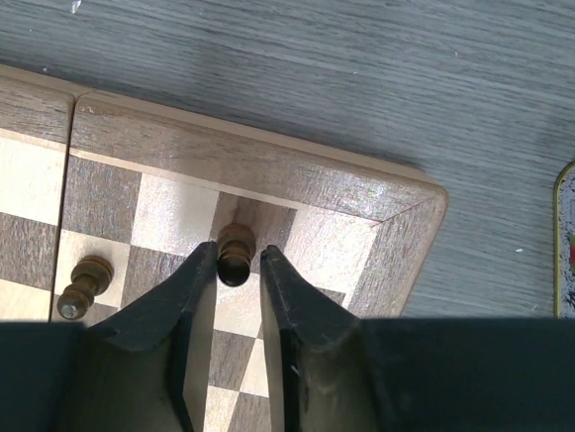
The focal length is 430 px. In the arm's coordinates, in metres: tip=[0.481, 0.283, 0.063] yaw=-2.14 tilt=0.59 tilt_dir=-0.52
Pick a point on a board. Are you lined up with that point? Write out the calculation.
Board: at (41, 171)
Spot straight below the gripper: (235, 251)
Offset right in the image ≈ -0.074 m
Offset up in the image ≈ 0.024 m
Image right, in the arm's axes = (cos(yaw), sin(yaw)) = (cos(-2.14), sin(-2.14)) = (-0.539, -0.842)
Image up, in the arm's axes = (-sin(yaw), cos(yaw)) = (0.842, -0.539)
Move = offset right × image right + offset up × image up = -0.074 × (-0.539, -0.842) + 0.024 × (0.842, -0.539) = (0.060, 0.049) m
Goal = tip + move = (0.481, 0.283) + (0.060, 0.049) = (0.541, 0.332) m
Length of the move = √(0.060² + 0.049²) = 0.077 m
Lined up (within 0.02 m)? 0.077 ≥ 0.02, so no
